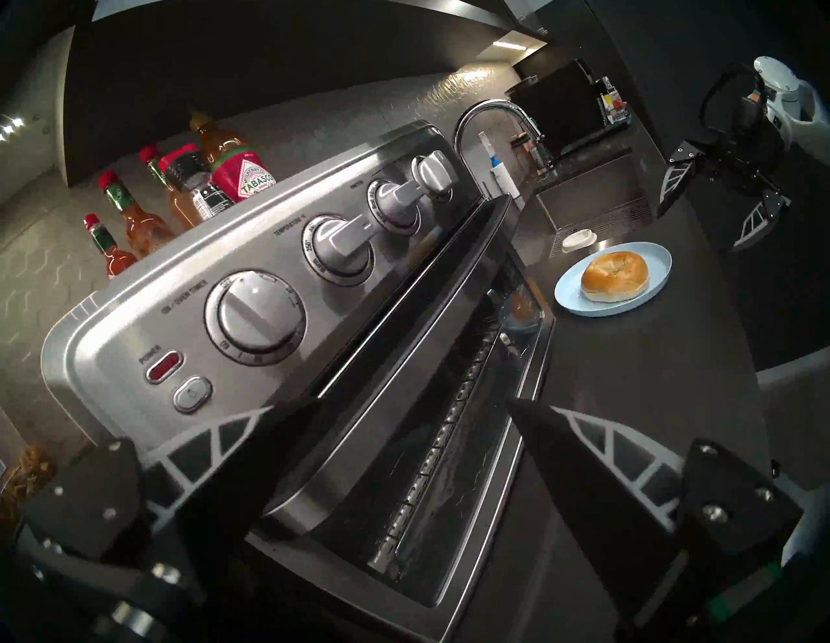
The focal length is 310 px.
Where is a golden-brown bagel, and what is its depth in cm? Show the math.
Pixel: (615, 275)
Edge pixels: (581, 281), (648, 272)
Apparent size = sqrt((648 - 581)^2 + (281 - 272)^2) = 68 px
Real size: about 9.5 cm
Distance = focal length * real size / apparent size = 310 * 9.5 / 68 = 43.3 cm
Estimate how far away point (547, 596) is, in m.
0.21
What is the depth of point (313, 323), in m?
0.17
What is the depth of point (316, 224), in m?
0.19
